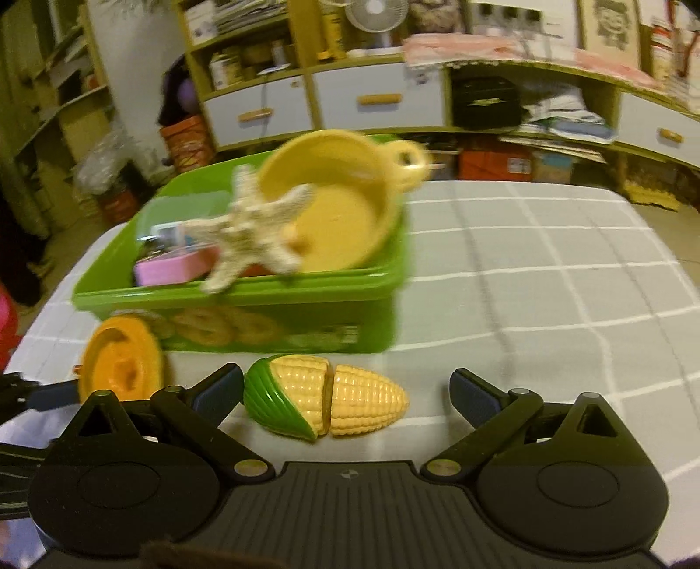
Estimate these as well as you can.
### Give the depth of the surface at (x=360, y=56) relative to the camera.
835 mm

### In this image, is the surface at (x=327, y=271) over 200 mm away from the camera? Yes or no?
no

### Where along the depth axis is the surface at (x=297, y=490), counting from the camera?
49 mm

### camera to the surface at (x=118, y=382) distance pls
173 mm

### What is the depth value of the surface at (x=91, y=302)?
177 mm

